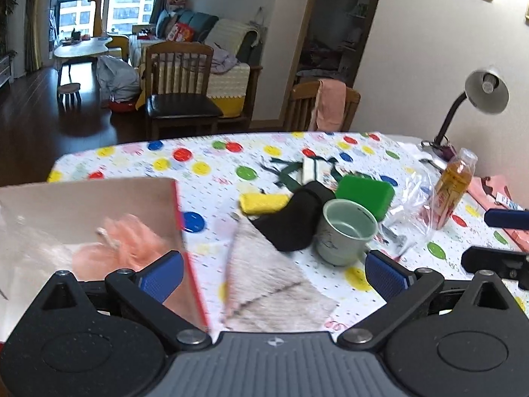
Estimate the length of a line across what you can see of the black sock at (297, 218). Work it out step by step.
Real size ≈ 13.0 cm
Edges: (269, 241), (332, 190)
Size in pixels = √((332 - 269)² + (241 - 190)²) = 81 px
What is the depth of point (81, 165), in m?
0.471
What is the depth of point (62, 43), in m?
2.534
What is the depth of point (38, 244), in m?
0.290
